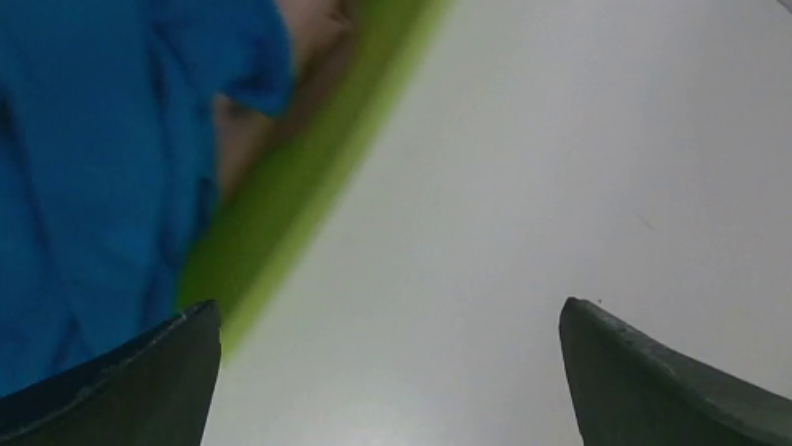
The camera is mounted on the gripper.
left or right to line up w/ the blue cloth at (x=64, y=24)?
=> I'm going with left.
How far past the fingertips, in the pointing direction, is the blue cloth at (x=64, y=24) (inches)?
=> 4.3 in along the approach axis.
